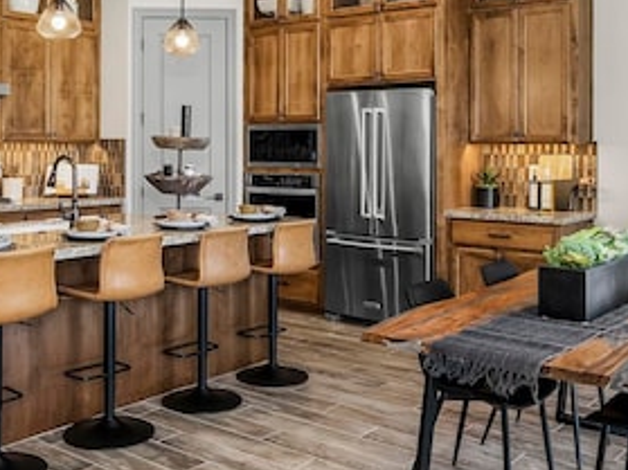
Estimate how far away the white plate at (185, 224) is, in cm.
450.4
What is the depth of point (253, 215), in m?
5.035
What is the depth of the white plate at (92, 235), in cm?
398.4
